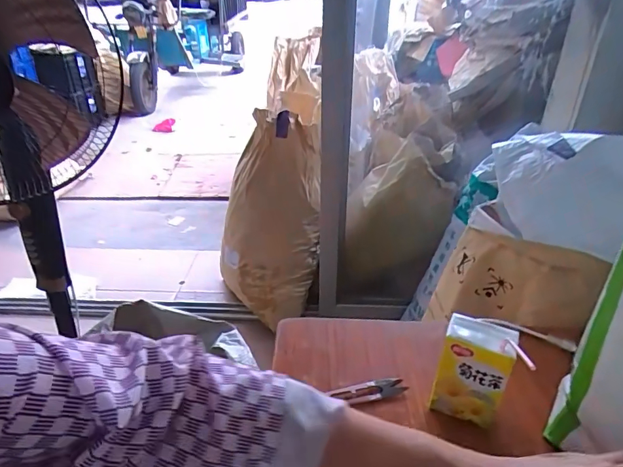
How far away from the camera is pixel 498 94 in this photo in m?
1.598

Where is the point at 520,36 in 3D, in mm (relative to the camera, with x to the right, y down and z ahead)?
(667, -629, 1426)

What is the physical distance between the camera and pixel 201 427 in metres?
0.285

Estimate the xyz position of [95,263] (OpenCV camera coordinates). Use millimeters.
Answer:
(-933, 128, 1803)

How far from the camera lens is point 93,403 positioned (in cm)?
23.5

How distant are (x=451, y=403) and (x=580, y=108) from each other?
1214 millimetres

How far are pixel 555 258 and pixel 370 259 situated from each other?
0.870 m

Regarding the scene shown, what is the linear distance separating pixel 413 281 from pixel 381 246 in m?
0.169

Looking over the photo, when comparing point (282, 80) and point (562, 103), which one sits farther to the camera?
point (282, 80)

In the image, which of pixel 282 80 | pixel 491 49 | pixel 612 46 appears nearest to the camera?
pixel 612 46

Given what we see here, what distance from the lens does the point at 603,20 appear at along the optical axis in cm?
115.3

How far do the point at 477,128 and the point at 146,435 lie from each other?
1.796 m

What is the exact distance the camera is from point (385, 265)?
1488 millimetres

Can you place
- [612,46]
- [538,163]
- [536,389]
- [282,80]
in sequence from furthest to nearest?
1. [282,80]
2. [612,46]
3. [538,163]
4. [536,389]

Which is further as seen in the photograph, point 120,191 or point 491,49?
point 120,191

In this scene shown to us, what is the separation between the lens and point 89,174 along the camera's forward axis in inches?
94.01

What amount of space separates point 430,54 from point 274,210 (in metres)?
1.345

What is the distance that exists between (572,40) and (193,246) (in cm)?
149.6

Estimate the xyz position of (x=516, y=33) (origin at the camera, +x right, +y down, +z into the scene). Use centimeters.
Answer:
(64.7, -63.5, 141.4)

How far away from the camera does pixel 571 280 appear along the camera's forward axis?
621 millimetres

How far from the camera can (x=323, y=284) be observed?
1.504 meters

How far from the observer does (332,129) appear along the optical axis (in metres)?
1.159

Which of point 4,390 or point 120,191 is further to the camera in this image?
point 120,191
